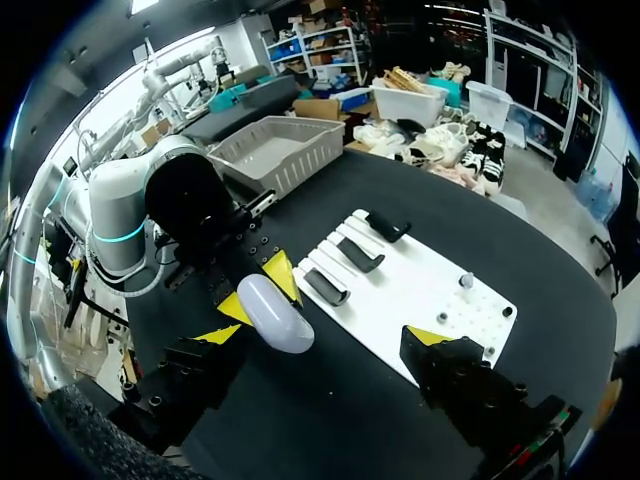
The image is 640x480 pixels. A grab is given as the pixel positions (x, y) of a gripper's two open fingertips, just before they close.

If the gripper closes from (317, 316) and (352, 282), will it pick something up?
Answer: Yes

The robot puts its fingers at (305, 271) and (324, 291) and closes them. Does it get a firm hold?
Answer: No

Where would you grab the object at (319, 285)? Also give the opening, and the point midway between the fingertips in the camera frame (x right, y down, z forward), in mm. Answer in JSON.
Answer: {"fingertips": [[316, 304], [339, 281]], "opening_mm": 42, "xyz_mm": [5, 53, 263]}

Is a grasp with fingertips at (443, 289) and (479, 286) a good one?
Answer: Yes

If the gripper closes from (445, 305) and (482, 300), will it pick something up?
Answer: No

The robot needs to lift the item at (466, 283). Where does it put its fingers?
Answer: [[450, 288], [473, 287]]

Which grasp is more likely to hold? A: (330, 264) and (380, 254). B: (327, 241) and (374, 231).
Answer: A

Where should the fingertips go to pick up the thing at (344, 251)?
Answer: [[349, 272], [369, 250]]

